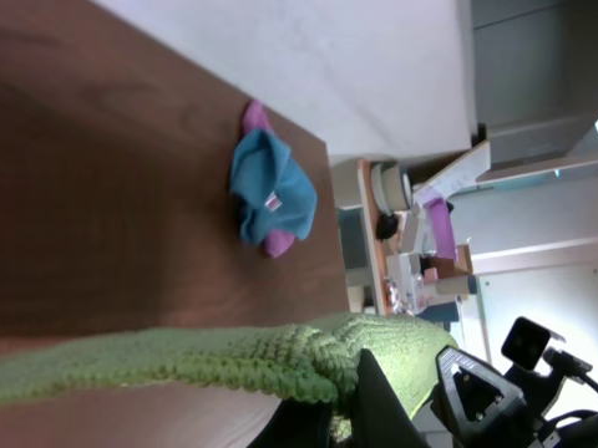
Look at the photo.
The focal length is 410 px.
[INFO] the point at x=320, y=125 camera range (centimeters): 93.5
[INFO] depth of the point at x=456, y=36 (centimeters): 67.5
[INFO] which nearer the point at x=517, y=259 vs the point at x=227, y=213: point at x=227, y=213
